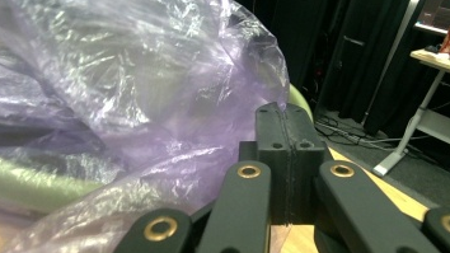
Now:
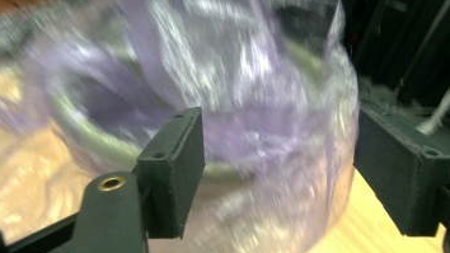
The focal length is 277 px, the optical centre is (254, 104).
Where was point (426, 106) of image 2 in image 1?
[392, 137]
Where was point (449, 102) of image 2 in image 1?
[411, 130]
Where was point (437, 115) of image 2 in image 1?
[403, 143]
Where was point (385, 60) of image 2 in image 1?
[349, 95]
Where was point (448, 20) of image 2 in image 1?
[400, 56]
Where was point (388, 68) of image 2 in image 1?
[352, 102]
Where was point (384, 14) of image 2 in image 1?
[343, 52]
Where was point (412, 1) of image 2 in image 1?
[367, 40]
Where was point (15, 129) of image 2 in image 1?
out of view
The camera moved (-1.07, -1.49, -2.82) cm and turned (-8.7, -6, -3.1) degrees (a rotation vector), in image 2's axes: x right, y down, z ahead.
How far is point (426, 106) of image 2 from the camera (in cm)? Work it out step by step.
Same point in image 1: (392, 137)
Lens distortion: small
Without the rotation = (392, 137) rotated by (8.7, 6, 3.1) degrees = (428, 104)
Shift in x = 428 − 426 = 2 px, too small to triangulate
Depth ≈ 195.9 cm
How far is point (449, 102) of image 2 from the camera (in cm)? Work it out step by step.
Same point in image 1: (411, 130)
Lens distortion: small
Without the rotation = (411, 130) rotated by (8.7, 6, 3.1) degrees = (450, 98)
Shift in y = 98 − 102 = -4 px, too small to triangulate
Depth ≈ 168.8 cm
